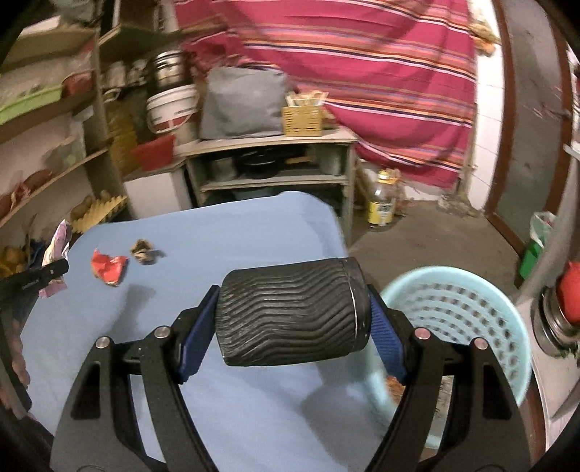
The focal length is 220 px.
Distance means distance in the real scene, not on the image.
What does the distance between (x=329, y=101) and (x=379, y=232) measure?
0.791 m

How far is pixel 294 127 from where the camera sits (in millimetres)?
855

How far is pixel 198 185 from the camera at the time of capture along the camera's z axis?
39.79 inches

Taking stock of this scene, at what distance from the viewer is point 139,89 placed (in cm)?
91.0

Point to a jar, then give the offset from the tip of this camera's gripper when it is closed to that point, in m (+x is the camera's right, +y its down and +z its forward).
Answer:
(381,203), offset (0.491, -0.183, 1.001)

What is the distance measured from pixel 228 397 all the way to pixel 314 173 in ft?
3.151

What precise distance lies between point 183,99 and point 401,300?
123.6cm

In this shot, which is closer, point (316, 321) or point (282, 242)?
point (316, 321)

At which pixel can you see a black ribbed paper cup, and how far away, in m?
(290, 312), 0.087 m

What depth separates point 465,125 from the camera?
102.9cm

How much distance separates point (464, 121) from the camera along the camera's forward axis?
1.012 m

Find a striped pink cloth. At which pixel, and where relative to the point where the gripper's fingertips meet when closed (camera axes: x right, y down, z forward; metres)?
[363, 73], offset (0.401, -0.901, 0.827)

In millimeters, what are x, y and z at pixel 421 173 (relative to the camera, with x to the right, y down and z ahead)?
(886, -389, 1280)

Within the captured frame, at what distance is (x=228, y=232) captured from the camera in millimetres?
425

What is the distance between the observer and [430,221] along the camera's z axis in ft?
4.120

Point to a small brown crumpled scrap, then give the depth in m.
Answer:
[144,251], 0.352 m

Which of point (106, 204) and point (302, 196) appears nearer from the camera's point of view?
point (302, 196)

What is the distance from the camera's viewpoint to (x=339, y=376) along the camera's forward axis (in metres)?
0.193

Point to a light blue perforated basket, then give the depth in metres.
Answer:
(453, 327), 0.282 metres

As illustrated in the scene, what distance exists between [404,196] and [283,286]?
1.520 m

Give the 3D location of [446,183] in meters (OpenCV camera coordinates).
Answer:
(1.131, -0.341, 1.303)

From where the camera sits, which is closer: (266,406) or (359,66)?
(266,406)
